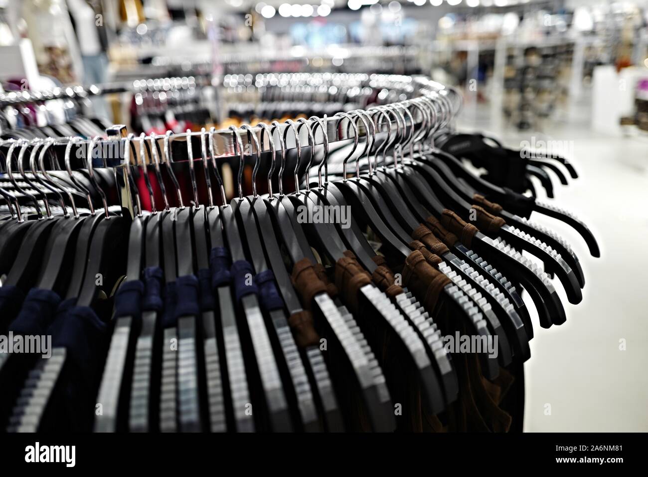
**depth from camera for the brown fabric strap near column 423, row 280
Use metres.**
0.482

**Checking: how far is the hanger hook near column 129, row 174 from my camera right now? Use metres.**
0.532

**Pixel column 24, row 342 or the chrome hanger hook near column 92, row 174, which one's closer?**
pixel column 24, row 342

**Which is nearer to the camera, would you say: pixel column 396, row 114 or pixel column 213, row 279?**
pixel column 213, row 279

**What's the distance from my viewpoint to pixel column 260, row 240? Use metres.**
0.511

